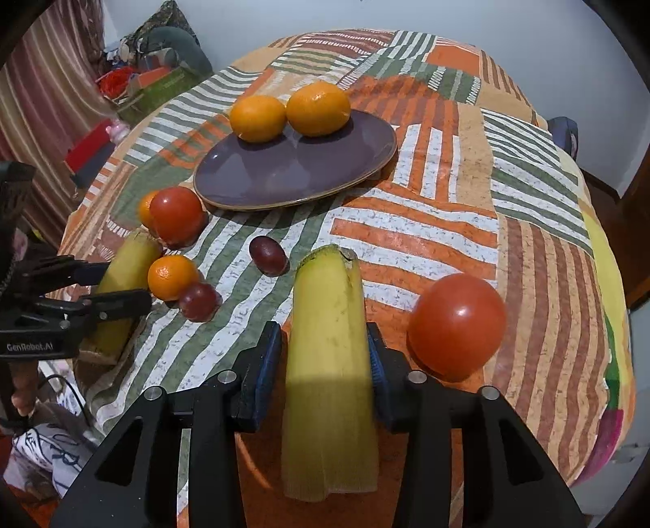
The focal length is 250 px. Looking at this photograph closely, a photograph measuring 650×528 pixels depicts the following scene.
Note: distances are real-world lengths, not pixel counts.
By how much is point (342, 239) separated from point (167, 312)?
4.86 inches

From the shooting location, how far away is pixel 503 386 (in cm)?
10.1

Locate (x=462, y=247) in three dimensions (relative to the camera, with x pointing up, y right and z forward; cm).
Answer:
(1.4, 9.4, 14.4)

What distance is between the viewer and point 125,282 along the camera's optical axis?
0.465 feet

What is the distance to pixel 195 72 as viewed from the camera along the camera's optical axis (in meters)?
1.077

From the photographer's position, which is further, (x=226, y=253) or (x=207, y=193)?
(x=207, y=193)

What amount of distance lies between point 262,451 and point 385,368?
2.85 inches

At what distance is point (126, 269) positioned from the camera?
0.146 meters

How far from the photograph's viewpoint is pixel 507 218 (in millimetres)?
148

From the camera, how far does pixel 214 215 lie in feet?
0.626

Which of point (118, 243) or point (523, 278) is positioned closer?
point (523, 278)

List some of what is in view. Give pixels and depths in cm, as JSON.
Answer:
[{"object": "striped patchwork cloth", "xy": [427, 228], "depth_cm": 15.2}]

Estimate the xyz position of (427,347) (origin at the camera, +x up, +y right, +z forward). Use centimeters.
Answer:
(-3.5, 4.9, 10.2)

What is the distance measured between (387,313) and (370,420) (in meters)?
0.067

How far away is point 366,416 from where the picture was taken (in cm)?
7.3

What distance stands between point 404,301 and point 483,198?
125 millimetres

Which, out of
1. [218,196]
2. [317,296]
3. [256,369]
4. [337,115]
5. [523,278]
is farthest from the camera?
[337,115]

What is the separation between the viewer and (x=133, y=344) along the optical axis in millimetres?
126
